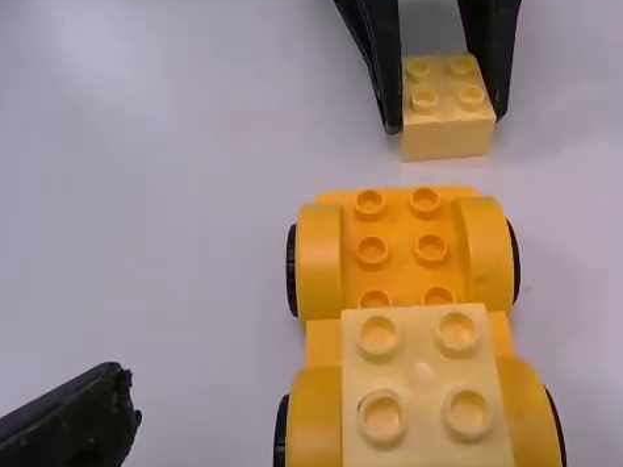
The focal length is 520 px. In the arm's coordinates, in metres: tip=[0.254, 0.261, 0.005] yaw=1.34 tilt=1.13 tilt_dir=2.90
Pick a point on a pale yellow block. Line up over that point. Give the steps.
Pale yellow block: at (423, 407)
Going straight down, the gripper lands at: (382, 400)
Gap right in the image ≈ 0.007 m
Gap up in the image ≈ 0.000 m
Image right, in the arm's axes = (cos(yaw), sin(yaw)) = (cos(1.34), sin(1.34)) = (0.229, 0.973)
Image up, in the arm's axes = (-sin(yaw), cos(yaw)) = (-0.973, 0.229)
Move = gap right · image right + gap up · image up = 0.007 · (0.229, 0.973) + 0.000 · (-0.973, 0.229) = (0.002, 0.007) m
New position = tip + move = (0.254, 0.261) + (0.002, 0.007) = (0.256, 0.268) m
Length of the move = √(0.002² + 0.007²) = 0.007 m
Lined up before the move (within 0.02 m)? 0.007 < 0.02, so yes
